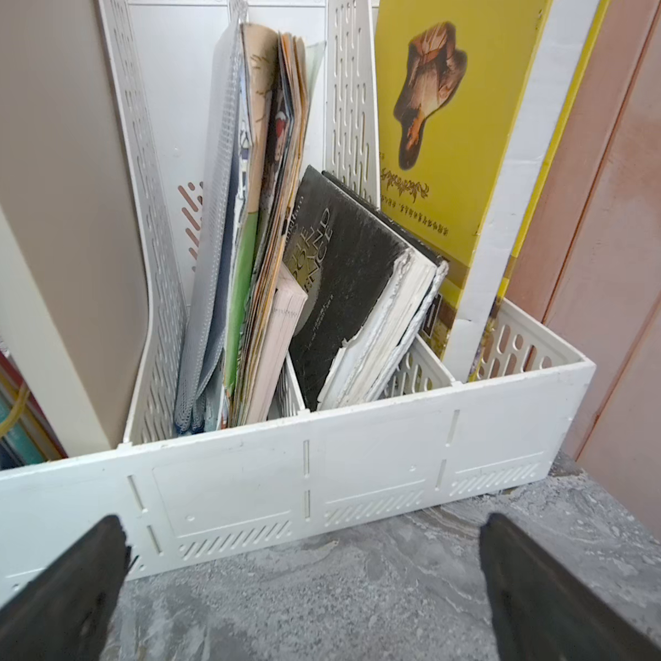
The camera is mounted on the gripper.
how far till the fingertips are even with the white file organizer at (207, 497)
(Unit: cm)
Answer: Roughly 6.6 cm ahead of the tips.
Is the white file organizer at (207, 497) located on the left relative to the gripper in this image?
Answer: yes
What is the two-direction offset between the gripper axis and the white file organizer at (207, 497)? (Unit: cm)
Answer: It's 5.0 cm left and 6.5 cm down in the gripper's frame.
